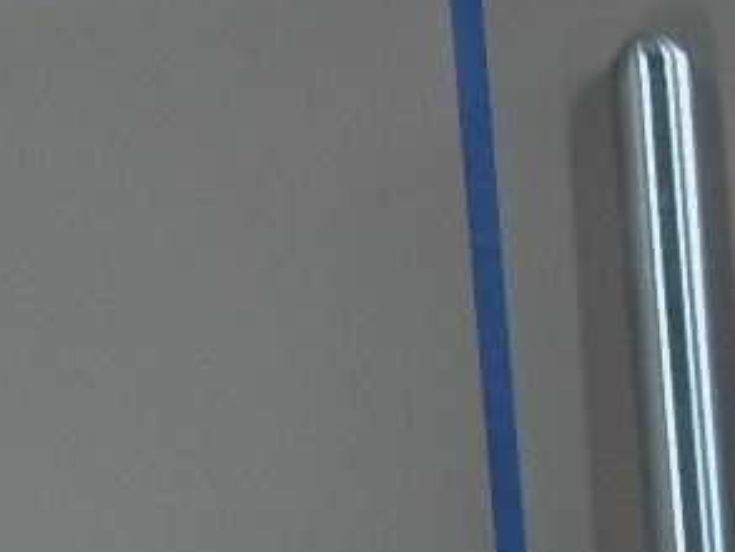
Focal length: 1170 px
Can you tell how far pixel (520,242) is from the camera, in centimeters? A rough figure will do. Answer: 36cm, roughly.
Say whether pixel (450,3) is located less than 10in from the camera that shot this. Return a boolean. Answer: false
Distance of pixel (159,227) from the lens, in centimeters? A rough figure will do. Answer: Pixel (159,227) sits about 37cm away.
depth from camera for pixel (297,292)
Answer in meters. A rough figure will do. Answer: 0.37m, roughly.
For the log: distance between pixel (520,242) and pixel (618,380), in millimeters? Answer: About 54mm.
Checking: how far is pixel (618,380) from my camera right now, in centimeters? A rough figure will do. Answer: Around 36cm.
